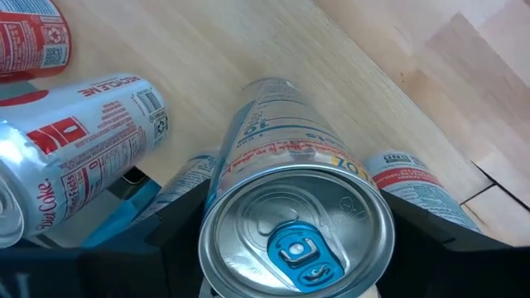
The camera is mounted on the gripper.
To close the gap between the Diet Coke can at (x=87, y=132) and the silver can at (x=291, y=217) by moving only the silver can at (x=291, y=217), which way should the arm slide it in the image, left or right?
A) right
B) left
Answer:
B
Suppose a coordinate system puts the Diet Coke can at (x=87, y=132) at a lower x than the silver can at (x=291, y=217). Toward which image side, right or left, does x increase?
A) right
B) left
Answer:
A
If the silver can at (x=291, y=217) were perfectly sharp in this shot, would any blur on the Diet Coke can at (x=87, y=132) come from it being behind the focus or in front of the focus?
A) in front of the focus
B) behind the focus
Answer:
B
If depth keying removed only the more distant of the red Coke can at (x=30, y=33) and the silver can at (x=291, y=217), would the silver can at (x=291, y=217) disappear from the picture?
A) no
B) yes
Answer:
A
